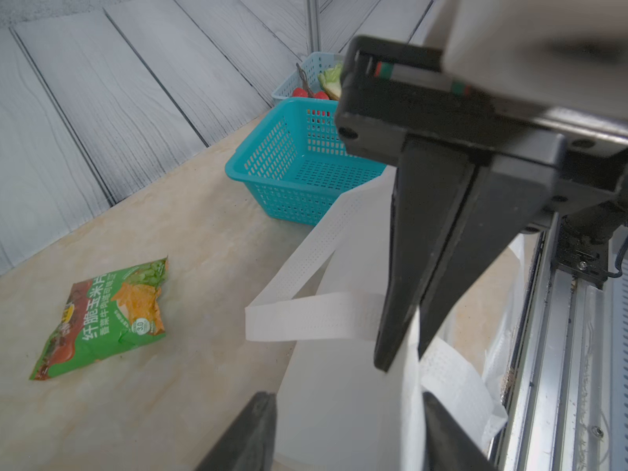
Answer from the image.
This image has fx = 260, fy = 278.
Query: In order to align with the green snack packet, should the arm translate left or right? Format: JSON
Result: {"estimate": "left"}
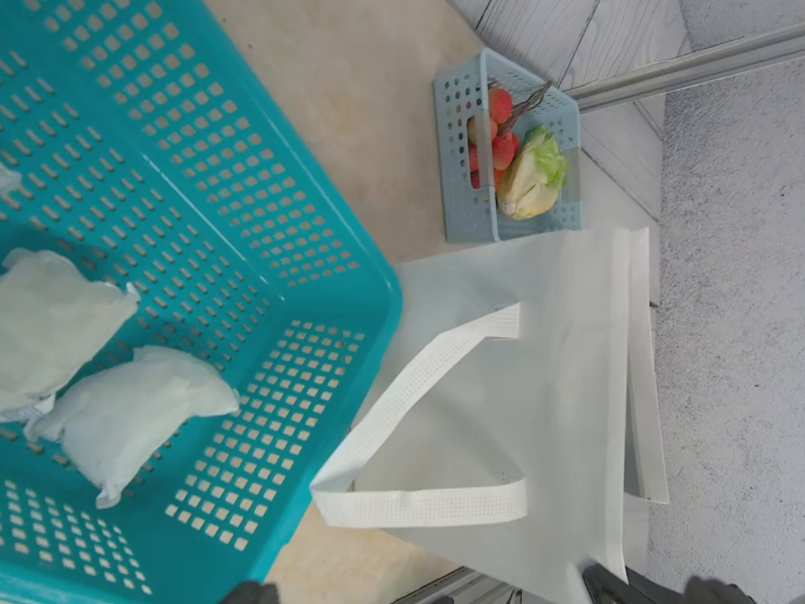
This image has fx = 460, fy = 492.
Query: In order to align with the bag at pixel x=494, y=481, should the arm translate left or right? Format: JSON
Result: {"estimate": "right"}
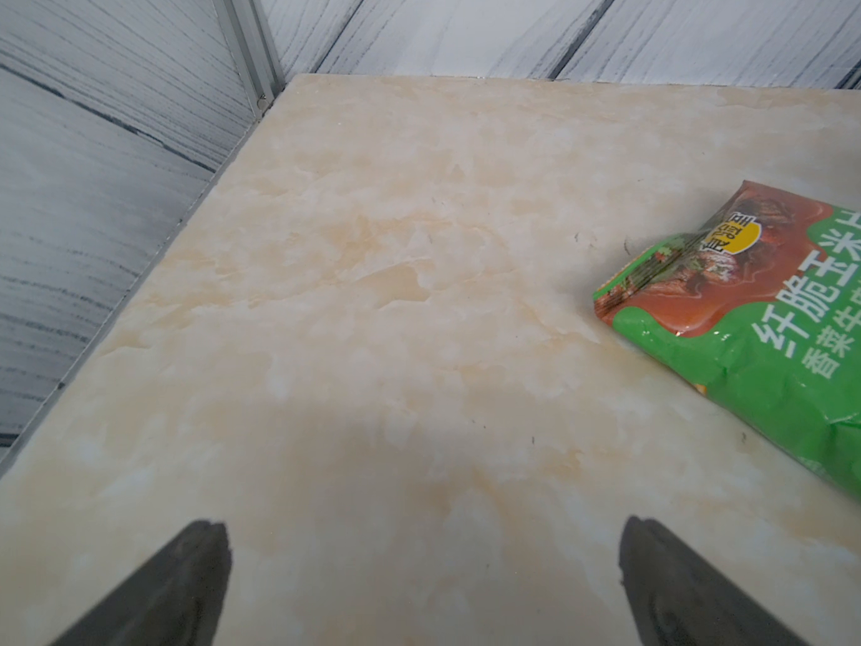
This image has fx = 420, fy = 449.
Query: In order to align with the green snack packet, should the arm translate left or right? Format: JSON
Result: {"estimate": "right"}
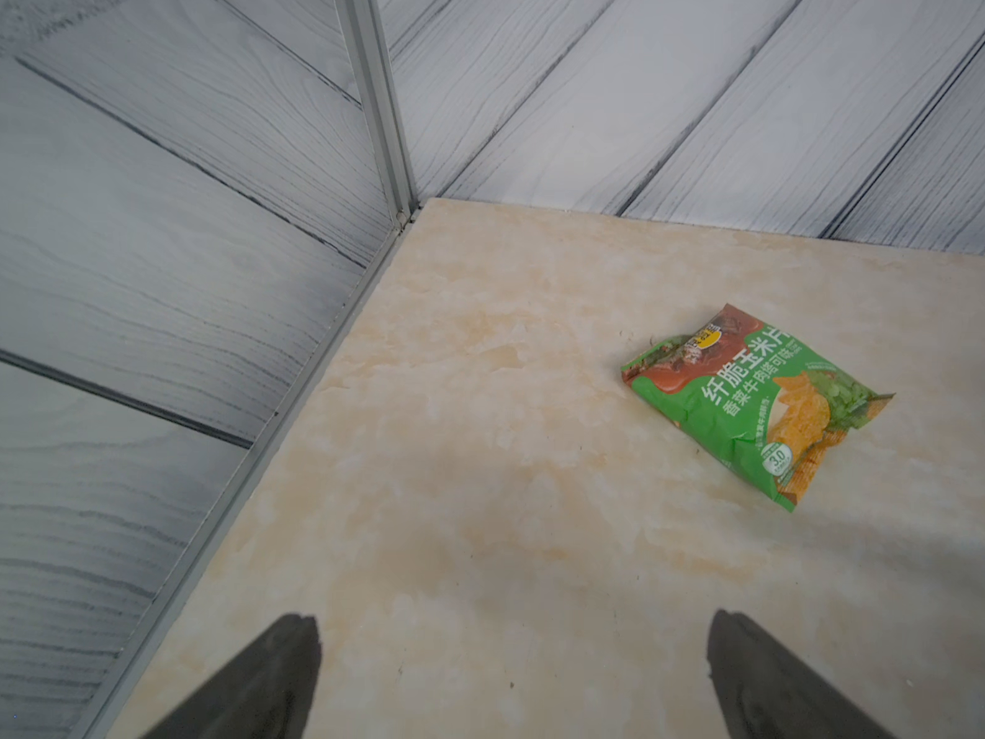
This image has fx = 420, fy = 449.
Query: In order to align with the snack packet, should the arm translate left or right? Format: JSON
Result: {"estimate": "right"}
